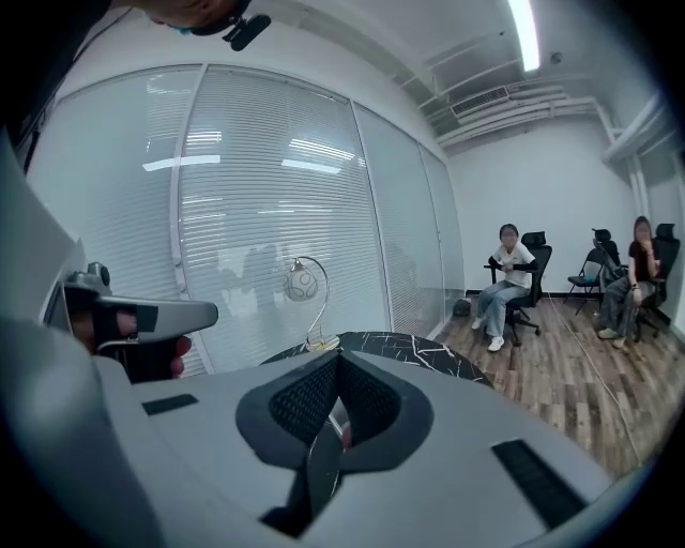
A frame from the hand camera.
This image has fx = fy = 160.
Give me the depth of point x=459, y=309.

183.9 centimetres

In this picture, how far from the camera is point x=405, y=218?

124.6 centimetres

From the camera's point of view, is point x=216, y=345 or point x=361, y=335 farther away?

point x=361, y=335

